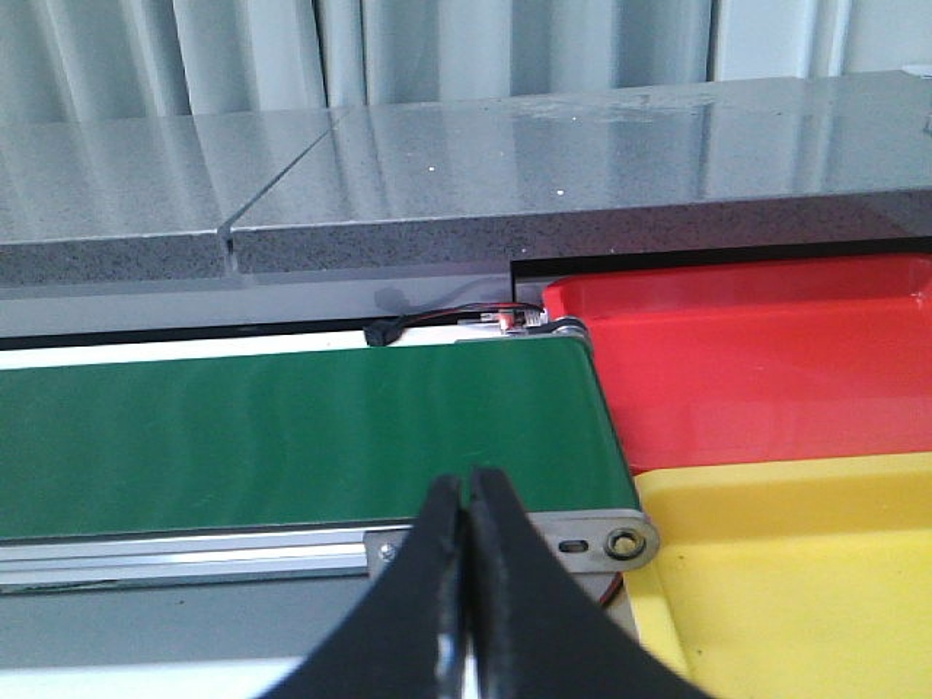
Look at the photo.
planar fingertip move to the yellow tray at [784, 589] = Right by 0.139 m and down by 0.145 m.
distance, fingertips to the red tray at [797, 357] = 0.447 m.
the yellow tray at [784, 589] along-axis offset from the fingertips = 0.155 m.
